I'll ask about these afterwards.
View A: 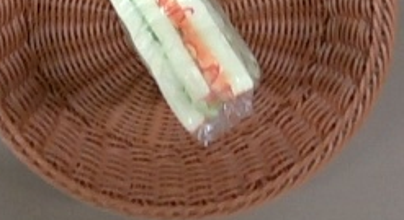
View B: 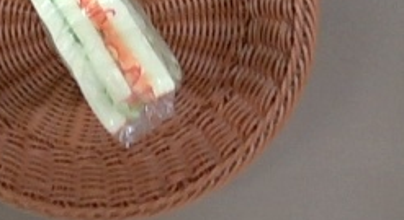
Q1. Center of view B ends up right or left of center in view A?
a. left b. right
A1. b.

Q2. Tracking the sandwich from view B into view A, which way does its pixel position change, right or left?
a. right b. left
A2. a.

